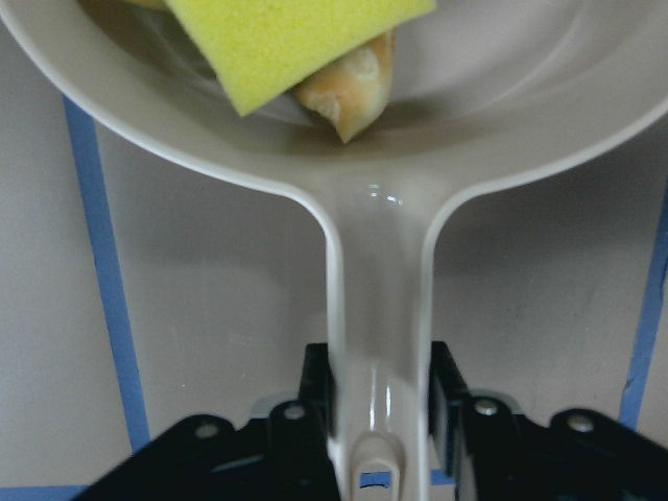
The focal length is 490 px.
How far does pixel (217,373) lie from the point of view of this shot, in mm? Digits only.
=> 222
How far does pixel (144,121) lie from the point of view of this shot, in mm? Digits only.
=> 135
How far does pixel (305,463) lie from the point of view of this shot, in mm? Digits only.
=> 85
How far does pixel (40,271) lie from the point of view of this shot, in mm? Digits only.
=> 202
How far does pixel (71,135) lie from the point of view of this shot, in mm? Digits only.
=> 185
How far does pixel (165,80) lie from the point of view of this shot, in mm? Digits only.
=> 162
